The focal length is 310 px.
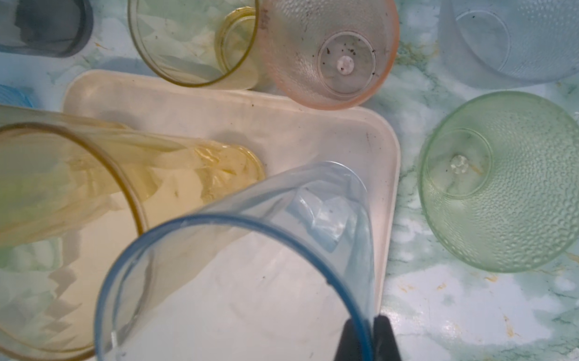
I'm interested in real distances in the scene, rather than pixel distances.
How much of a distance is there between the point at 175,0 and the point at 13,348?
176 millimetres

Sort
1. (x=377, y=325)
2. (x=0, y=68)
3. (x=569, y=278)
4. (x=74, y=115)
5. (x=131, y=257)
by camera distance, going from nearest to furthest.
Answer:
(x=377, y=325) → (x=131, y=257) → (x=569, y=278) → (x=74, y=115) → (x=0, y=68)

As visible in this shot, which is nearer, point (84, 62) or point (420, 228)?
point (420, 228)

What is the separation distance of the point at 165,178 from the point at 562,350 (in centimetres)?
29.1

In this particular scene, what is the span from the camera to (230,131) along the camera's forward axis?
0.862ft

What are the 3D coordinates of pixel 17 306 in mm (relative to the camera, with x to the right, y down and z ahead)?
(-104, 46, 157)

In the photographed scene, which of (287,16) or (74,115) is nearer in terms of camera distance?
(287,16)

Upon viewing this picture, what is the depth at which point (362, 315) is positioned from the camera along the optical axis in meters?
0.089

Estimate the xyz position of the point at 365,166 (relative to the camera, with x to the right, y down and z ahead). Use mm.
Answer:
(59, -10, 231)

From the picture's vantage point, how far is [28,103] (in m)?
0.314

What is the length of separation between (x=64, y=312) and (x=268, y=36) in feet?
0.490

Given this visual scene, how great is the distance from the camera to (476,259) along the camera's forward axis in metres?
0.129

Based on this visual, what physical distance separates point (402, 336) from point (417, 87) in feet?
0.604

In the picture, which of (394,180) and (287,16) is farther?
(394,180)

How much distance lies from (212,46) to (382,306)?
0.762 feet

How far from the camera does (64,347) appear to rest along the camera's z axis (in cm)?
14.6

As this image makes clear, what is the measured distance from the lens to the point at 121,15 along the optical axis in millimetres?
280

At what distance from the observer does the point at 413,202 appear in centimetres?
22.7

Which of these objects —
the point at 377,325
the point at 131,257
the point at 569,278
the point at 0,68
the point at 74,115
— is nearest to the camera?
the point at 377,325

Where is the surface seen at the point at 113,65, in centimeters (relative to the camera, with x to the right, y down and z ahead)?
(-13.8, -9.0, 28.9)

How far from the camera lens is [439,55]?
20.7 centimetres

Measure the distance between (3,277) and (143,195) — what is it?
7.1 cm

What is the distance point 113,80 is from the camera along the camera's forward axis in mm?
284
